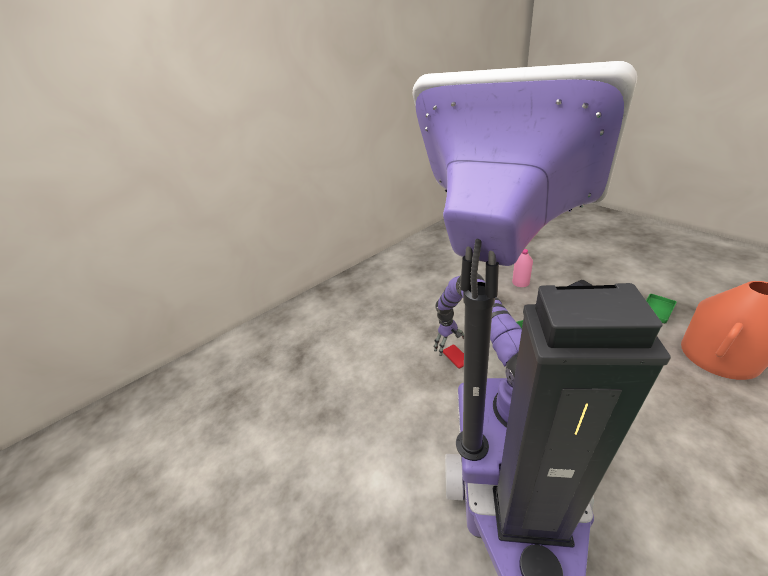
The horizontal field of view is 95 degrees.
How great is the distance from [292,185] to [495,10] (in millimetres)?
1849

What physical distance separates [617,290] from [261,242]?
1.860 metres

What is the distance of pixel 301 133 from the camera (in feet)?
6.261

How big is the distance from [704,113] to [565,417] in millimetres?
2489

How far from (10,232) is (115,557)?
1.286 meters

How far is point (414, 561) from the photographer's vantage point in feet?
3.679

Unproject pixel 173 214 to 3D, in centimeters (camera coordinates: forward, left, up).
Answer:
(169.3, 101.8, 35.5)

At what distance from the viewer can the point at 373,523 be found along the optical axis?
1.221 meters

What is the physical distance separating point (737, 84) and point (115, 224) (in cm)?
324.3

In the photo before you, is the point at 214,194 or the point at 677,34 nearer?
the point at 214,194

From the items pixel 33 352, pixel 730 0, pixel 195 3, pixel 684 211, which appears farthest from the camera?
pixel 684 211

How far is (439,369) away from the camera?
1.708m

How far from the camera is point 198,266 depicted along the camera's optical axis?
1867 mm

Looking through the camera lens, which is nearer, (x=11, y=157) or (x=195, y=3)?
(x=11, y=157)

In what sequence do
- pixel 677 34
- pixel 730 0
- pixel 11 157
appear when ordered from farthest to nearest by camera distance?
1. pixel 677 34
2. pixel 730 0
3. pixel 11 157

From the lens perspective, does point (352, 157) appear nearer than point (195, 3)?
No

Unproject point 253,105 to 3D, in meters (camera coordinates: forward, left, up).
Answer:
(1.708, 0.637, 0.890)

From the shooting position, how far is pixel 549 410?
0.577m

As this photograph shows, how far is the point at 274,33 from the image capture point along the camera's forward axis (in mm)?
1636

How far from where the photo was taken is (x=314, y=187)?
2090 millimetres

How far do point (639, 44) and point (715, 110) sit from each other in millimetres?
594

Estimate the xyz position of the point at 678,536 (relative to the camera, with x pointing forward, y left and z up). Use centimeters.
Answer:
(108.6, -91.4, -77.1)

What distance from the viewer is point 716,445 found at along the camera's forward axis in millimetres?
1278
